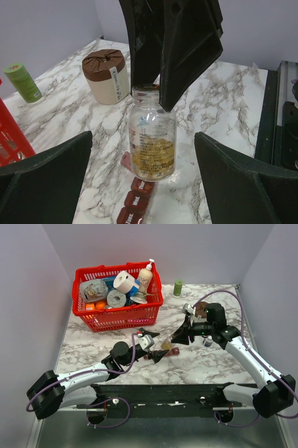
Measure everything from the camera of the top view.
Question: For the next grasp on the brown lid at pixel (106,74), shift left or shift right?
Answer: left

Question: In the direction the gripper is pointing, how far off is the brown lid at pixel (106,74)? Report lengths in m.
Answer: 0.276

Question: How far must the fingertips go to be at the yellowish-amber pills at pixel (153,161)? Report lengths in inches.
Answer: 1.4

